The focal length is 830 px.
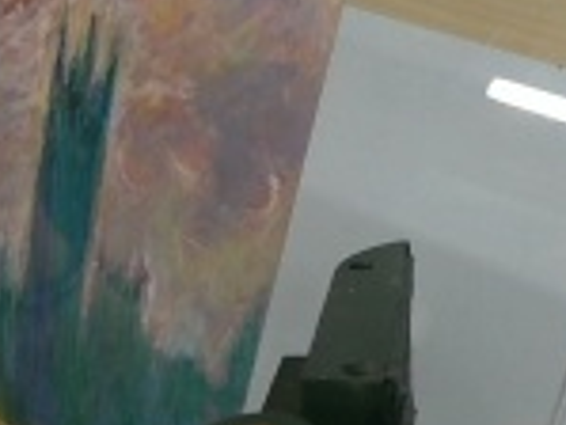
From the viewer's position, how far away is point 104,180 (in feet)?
0.521

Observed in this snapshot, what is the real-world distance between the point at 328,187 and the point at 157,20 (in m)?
0.045

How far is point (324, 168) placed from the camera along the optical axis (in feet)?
0.398

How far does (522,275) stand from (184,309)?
70 mm

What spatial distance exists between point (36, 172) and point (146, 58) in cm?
4.0

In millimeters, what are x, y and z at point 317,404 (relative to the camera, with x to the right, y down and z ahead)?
(3, 17, 72)

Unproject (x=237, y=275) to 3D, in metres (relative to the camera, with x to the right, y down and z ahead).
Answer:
(-0.007, 0.010, 0.138)

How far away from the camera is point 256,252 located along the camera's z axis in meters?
0.135

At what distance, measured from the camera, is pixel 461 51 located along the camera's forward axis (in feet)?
0.324

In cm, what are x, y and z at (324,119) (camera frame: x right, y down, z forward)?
(0.6, -1.3, 12.0)

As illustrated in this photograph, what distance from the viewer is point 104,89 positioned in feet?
0.514

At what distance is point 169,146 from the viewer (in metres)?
0.146

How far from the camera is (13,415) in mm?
182

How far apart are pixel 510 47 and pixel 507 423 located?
46mm

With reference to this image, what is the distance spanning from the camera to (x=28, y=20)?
17.2 cm

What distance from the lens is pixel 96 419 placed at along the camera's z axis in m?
0.167

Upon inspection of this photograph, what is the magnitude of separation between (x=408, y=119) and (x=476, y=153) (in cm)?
1.2

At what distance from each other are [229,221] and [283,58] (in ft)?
0.096
